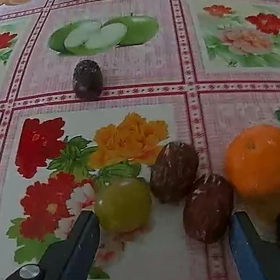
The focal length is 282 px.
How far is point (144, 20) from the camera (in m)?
0.210
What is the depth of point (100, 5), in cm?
22.5
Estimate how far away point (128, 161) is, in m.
0.146
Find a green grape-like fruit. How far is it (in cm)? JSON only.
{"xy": [122, 204], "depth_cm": 11.6}
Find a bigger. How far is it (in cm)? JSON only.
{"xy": [261, 160], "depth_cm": 11.5}
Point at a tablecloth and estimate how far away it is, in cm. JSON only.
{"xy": [259, 63], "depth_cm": 18.5}
